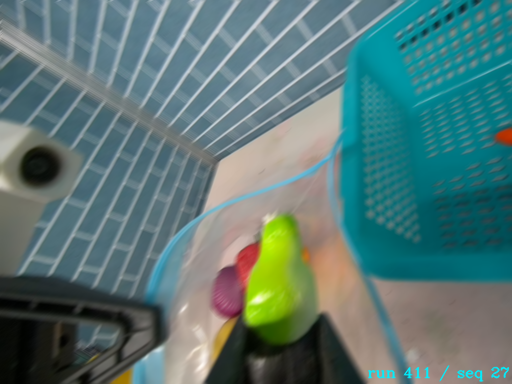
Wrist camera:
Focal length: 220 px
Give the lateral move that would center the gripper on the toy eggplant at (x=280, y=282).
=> With respect to the gripper tips, the lateral displacement of the toy eggplant at (x=280, y=282) is 0.1 cm right.
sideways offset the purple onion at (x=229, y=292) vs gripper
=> Compared with the fingertips, the purple onion at (x=229, y=292) sits off to the side by 7.5 cm left.
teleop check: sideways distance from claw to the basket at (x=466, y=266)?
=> Relative to the jaws, the side-to-side position of the basket at (x=466, y=266) is 9.9 cm right.
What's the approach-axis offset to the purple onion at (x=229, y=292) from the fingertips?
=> Along where the gripper points, the separation between its tips and the purple onion at (x=229, y=292) is 17.3 cm.
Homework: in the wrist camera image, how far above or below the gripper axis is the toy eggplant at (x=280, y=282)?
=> Viewed through the wrist-mounted camera, the toy eggplant at (x=280, y=282) is displaced vertically from the gripper's boresight by 2.9 cm up.
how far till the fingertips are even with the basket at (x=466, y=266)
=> Along the gripper's pointing direction, the basket at (x=466, y=266) lies ahead of the fingertips by 2.4 cm.
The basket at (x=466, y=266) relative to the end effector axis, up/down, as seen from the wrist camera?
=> In the eye-in-hand camera, the up/down gap between the gripper's aim and the basket at (x=466, y=266) is 0.8 cm up.
